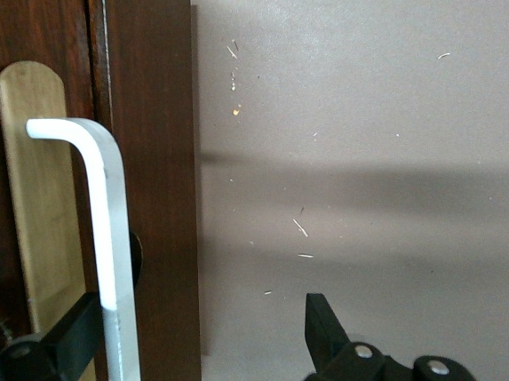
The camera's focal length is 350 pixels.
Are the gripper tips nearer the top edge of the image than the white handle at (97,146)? No
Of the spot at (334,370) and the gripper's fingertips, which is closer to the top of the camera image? The gripper's fingertips
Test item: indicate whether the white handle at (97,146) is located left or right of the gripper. Left
